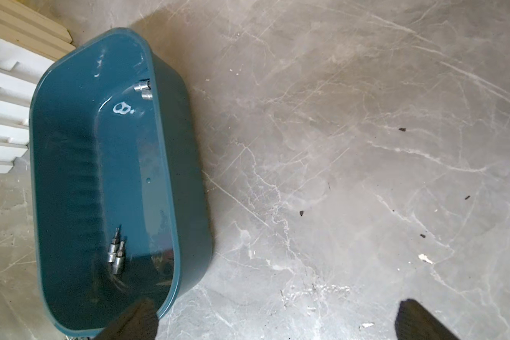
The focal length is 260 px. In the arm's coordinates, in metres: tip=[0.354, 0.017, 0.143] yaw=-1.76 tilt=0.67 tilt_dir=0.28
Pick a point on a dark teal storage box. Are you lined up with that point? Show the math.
Dark teal storage box: pixel (116, 172)
Where the gripper would land if lowered straight down: (325, 247)
Gap right in the picture ≈ -0.244 m
Gap up in the picture ≈ 0.066 m
Picture right, in the arm's axes = (cos(yaw), sin(yaw)) = (cos(-1.76), sin(-1.76)) = (-0.188, -0.982)
Picture up, in the arm's axes = (-sin(yaw), cos(yaw)) = (0.982, -0.188)
Move = gap right × picture right + gap up × picture up = -0.244 × (-0.188, -0.982) + 0.066 × (0.982, -0.188) = (0.111, 0.227) m
New position = tip + move = (0.354, 0.017) + (0.111, 0.227) = (0.465, 0.244) m
Distance to move = √(0.111² + 0.227²) = 0.253 m
Lined up (within 0.02 m)? 0.253 ≥ 0.02, so no
